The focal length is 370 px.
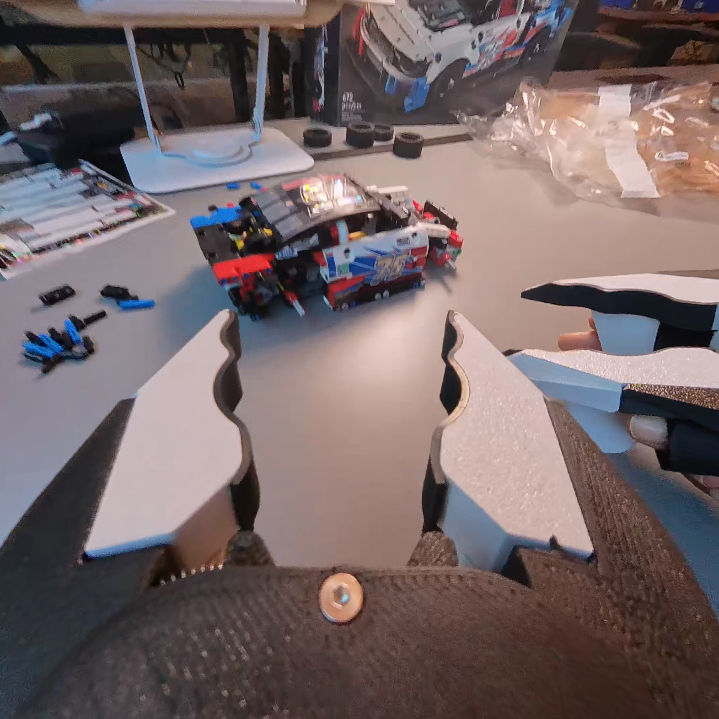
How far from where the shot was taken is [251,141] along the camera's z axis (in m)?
0.507

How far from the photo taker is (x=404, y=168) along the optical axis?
0.507 meters

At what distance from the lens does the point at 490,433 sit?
0.272ft

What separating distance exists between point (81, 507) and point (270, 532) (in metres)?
0.141

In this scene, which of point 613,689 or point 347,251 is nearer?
point 613,689

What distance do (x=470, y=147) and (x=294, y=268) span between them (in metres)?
0.454

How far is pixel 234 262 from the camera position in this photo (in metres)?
0.255

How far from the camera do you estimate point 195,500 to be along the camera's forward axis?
66 millimetres

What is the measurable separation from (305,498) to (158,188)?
39.3 cm

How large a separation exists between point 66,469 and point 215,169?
47.7cm

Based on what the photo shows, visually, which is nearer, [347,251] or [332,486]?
[332,486]

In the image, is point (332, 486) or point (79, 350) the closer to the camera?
point (332, 486)

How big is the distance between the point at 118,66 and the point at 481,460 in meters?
4.655

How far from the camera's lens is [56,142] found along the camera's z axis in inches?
16.22

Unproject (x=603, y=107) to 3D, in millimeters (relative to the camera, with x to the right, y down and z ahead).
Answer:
(351, -365, 536)

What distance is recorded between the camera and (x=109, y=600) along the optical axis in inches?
2.08

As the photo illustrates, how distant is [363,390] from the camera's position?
0.833ft

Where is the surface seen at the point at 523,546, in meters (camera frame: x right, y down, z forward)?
(0.027, 0.031, 0.063)

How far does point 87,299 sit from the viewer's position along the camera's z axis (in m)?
0.284

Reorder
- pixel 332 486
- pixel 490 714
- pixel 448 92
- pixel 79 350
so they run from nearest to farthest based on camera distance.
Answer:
1. pixel 490 714
2. pixel 332 486
3. pixel 79 350
4. pixel 448 92

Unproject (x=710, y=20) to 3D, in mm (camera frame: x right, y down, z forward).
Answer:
(2395, -2327, 2545)

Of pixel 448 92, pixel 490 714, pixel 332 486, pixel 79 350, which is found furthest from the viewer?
pixel 448 92

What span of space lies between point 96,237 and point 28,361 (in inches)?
5.98
